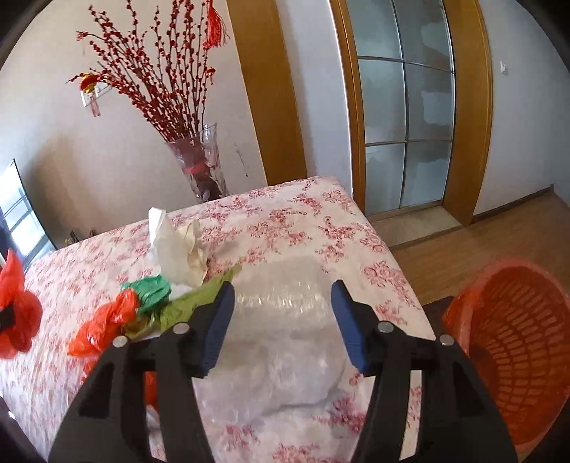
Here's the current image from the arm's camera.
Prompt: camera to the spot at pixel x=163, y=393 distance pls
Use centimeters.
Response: 4.2 cm

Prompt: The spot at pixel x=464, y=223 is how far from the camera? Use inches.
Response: 48.1 in

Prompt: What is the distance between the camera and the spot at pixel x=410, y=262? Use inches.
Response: 43.8 in

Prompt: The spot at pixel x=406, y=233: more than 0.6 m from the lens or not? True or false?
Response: true

